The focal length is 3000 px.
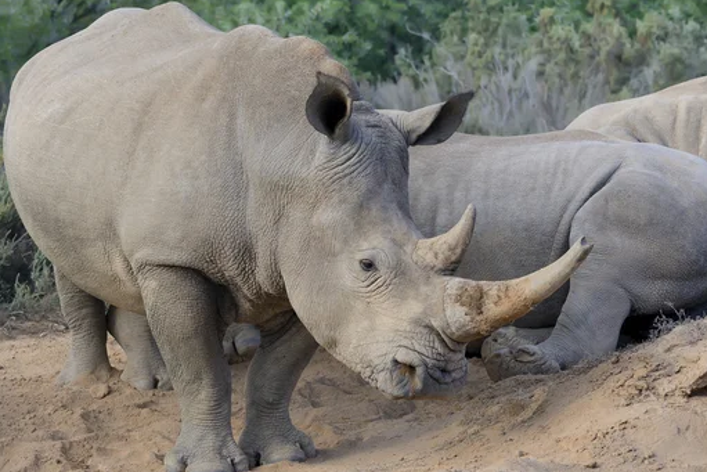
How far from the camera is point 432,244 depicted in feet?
37.5

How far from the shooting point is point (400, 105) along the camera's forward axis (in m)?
26.2

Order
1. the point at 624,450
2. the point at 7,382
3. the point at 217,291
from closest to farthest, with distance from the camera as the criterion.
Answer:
the point at 624,450
the point at 217,291
the point at 7,382

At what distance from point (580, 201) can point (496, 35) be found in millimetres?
14366

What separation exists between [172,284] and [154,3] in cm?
1664

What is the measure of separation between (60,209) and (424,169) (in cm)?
294

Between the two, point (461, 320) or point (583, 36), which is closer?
point (461, 320)

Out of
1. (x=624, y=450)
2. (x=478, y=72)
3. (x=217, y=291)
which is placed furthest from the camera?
(x=478, y=72)

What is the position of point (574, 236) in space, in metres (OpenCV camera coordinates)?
(1.10, 0.00, 14.84)

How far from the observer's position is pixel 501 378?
1408 cm

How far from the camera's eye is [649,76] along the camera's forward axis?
2648 cm

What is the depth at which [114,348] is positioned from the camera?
18034 millimetres

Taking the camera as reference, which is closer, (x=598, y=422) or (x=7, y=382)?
(x=598, y=422)

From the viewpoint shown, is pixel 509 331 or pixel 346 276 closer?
pixel 346 276

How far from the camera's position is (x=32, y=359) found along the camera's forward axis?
1710 cm

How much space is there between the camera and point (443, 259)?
448 inches

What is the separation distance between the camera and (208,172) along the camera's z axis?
484 inches

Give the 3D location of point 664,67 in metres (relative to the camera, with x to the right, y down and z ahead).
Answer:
(2.78, -1.51, 26.79)

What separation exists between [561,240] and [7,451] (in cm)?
356

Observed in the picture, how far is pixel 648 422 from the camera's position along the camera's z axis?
11026mm

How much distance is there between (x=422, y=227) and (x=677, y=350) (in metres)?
3.63

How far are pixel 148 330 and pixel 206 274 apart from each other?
353cm

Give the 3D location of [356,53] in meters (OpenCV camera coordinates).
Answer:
(0.03, -1.79, 29.32)
